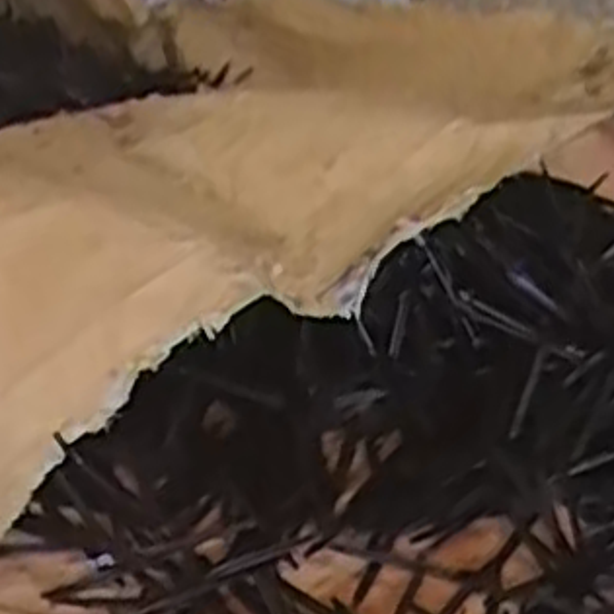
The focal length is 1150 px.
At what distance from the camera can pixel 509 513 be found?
27.20 inches

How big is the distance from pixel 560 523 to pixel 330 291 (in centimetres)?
20.0

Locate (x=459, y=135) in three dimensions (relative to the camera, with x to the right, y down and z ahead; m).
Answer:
(0.098, -0.110, 0.744)

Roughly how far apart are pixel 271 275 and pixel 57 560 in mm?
206

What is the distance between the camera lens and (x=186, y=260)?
2.173 ft

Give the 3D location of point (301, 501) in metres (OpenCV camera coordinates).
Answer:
(-0.004, 0.117, 0.687)

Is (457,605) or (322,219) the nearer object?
(457,605)

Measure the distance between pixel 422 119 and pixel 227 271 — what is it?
0.19 meters

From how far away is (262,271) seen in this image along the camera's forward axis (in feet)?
2.24

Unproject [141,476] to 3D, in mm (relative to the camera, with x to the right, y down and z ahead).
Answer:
(-101, 103, 701)

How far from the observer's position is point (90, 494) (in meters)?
0.68

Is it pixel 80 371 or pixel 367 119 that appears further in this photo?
pixel 367 119

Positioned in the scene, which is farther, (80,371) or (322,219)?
(322,219)

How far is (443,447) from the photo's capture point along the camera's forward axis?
72.3 cm

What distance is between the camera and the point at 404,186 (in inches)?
28.94

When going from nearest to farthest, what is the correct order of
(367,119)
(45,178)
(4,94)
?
(45,178), (367,119), (4,94)

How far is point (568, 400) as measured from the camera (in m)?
0.73

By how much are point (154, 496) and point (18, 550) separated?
8.3 centimetres

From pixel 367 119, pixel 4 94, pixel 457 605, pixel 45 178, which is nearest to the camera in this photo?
pixel 457 605

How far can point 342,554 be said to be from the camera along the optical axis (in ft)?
2.17

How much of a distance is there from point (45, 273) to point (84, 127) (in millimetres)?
125

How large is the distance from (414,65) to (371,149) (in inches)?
8.24

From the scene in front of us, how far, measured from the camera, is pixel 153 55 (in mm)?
1092
